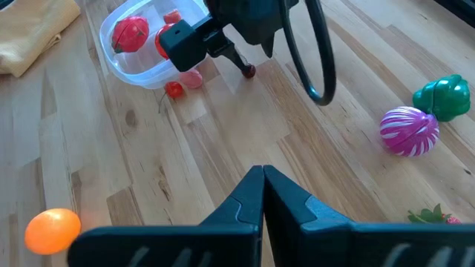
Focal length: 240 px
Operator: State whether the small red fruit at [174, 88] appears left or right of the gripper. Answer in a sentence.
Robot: With respect to the fingers, the small red fruit at [174, 88] is located on the left.
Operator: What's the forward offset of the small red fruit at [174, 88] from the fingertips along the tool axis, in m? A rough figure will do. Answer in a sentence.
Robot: Along the tool axis, the small red fruit at [174, 88] sits beyond the tool tip by 0.27 meters.
